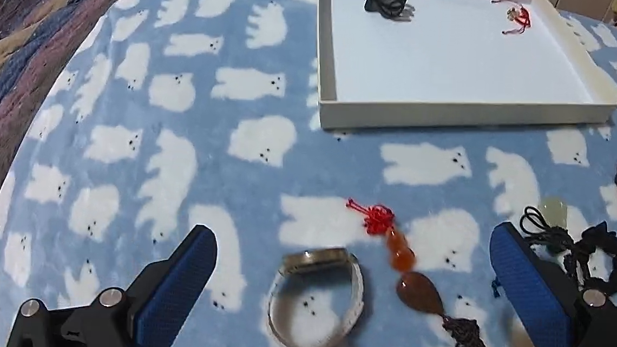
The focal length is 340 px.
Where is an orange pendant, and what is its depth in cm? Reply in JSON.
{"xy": [402, 256], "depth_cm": 22.3}
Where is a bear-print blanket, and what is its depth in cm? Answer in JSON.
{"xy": [178, 92], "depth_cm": 30.4}
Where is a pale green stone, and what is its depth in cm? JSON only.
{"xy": [552, 214], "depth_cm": 24.1}
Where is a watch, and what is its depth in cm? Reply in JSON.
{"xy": [315, 303], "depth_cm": 20.5}
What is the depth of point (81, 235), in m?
0.209
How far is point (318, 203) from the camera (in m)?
0.249
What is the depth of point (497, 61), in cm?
35.7
